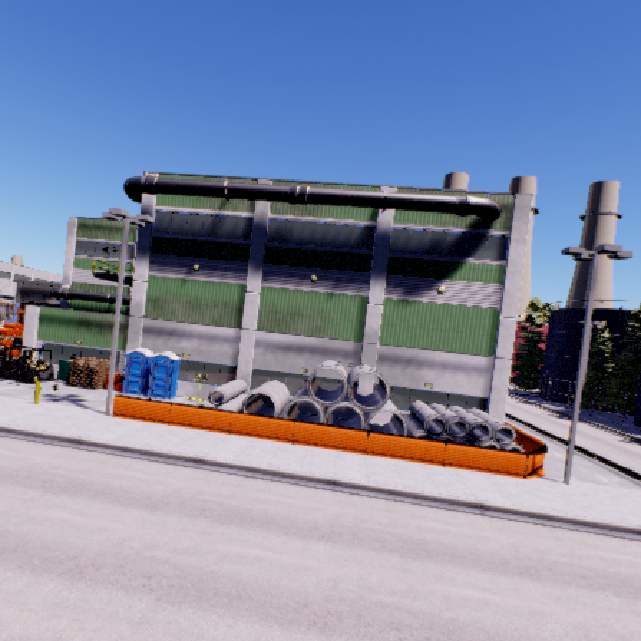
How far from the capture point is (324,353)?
30.2 meters

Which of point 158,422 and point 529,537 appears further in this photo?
point 158,422

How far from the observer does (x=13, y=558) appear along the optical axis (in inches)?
342

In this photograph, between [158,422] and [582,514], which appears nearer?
[582,514]

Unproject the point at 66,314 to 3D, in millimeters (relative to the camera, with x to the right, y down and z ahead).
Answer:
(-18244, -415, 31025)

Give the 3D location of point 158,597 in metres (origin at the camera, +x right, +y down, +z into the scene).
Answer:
(-3.13, 5.33, 8.28)

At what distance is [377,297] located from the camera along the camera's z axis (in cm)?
2995

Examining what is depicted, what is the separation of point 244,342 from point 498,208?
17.5m

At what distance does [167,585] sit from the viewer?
8697 millimetres

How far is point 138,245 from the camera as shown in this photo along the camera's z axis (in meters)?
30.8

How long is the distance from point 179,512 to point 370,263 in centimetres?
2136

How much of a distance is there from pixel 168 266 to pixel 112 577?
974 inches

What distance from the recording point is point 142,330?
1210 inches

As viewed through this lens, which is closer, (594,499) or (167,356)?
(594,499)

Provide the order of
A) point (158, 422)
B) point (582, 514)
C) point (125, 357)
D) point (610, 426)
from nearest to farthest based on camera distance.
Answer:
point (582, 514)
point (158, 422)
point (125, 357)
point (610, 426)

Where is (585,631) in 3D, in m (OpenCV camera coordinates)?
(5.30, 6.32, 9.68)

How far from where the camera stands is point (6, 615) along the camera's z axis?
7026 millimetres

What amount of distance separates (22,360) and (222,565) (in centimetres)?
2710

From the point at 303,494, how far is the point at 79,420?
11.3 m

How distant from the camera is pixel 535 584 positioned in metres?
11.4

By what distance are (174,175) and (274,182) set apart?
702 centimetres

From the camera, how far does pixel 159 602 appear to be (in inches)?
319

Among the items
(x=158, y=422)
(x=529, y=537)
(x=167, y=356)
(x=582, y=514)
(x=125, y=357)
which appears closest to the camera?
(x=529, y=537)
